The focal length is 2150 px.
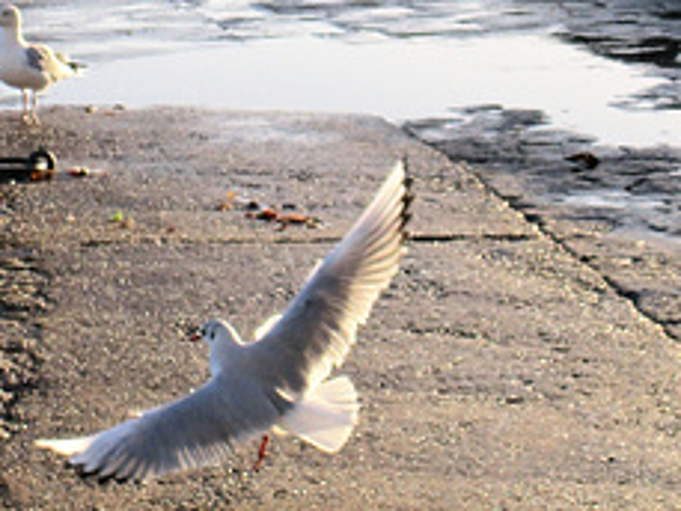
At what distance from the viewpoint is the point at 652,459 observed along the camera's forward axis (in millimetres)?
5421

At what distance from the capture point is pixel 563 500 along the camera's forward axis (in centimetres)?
513

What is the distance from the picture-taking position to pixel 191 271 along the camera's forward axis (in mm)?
6936

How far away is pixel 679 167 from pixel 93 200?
2.39 metres

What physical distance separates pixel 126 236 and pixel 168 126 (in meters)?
1.86

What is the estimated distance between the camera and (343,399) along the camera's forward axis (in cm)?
483

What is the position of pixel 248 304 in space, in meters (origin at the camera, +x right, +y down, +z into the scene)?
(-0.28, 0.15, 6.54)

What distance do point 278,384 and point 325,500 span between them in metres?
0.48

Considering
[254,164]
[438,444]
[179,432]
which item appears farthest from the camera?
[254,164]

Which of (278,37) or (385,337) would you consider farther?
(278,37)

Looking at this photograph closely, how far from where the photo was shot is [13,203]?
7.68 m

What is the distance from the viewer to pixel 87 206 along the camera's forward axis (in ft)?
25.4

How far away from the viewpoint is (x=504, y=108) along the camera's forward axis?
9.78 m

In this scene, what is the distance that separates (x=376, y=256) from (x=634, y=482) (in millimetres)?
894

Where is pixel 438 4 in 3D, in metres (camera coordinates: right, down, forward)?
(0.56, -1.44, 12.49)

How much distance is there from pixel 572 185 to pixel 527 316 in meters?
1.94

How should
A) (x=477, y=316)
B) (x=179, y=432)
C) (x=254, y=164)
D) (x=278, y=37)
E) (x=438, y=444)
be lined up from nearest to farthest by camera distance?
(x=179, y=432) → (x=438, y=444) → (x=477, y=316) → (x=254, y=164) → (x=278, y=37)

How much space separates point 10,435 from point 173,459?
113cm

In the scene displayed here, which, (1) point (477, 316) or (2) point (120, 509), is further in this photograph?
(1) point (477, 316)

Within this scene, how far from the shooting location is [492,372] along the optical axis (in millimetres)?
6061

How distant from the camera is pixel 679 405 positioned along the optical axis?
19.1ft

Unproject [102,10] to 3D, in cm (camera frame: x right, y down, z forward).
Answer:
(-132, -137, 1193)

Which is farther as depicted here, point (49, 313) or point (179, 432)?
point (49, 313)
